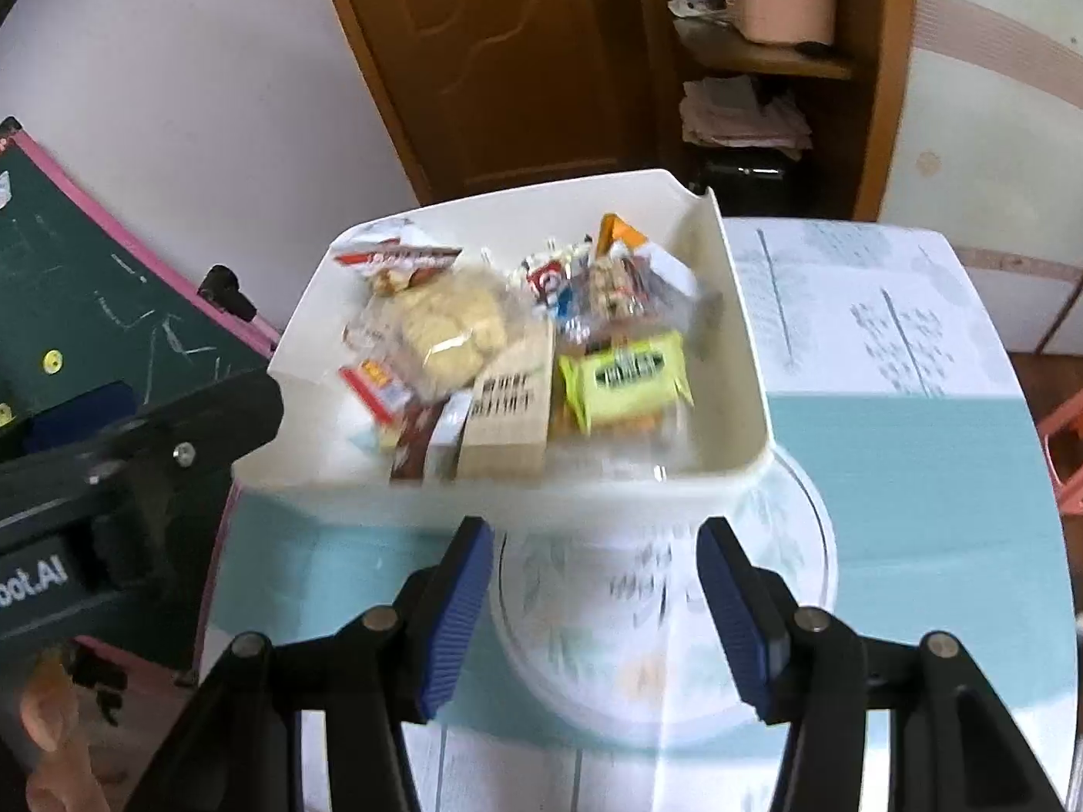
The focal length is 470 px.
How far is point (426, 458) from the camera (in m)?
0.258
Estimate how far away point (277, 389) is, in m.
0.094
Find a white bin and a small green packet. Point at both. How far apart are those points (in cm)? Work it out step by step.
White bin: at (312, 466), depth ≈ 30.0 cm
Small green packet: at (637, 379), depth ≈ 24.4 cm
Offset across the image ≈ 23.7 cm
Depth offset = 30.0 - 24.4 = 5.6 cm
Total distance = √(offset across the image² + depth offset²) = √(23.7² + 5.6²) = 24.4 cm
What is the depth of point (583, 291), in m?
0.293
